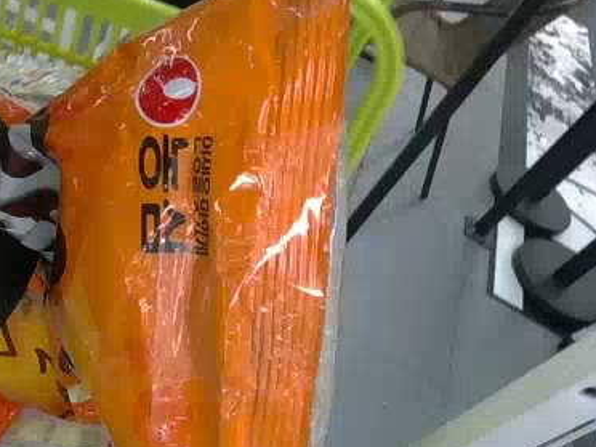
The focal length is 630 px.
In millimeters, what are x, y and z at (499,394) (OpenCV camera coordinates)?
(67, 58, 217)

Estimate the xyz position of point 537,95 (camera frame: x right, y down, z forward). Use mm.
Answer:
(1038, -561, 2829)

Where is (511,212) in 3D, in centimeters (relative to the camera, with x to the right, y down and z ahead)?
(68.7, -3.7, 209.8)

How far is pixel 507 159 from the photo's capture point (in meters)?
2.38

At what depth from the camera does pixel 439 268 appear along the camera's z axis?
6.033 ft

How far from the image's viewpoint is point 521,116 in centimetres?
264.9

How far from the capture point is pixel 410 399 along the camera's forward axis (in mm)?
1509

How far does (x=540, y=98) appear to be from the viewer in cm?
282.0

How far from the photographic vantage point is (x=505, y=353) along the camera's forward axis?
174.1 centimetres

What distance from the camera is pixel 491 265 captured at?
1949 millimetres

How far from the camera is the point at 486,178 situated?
2236 millimetres

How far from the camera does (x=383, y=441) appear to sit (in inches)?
55.56
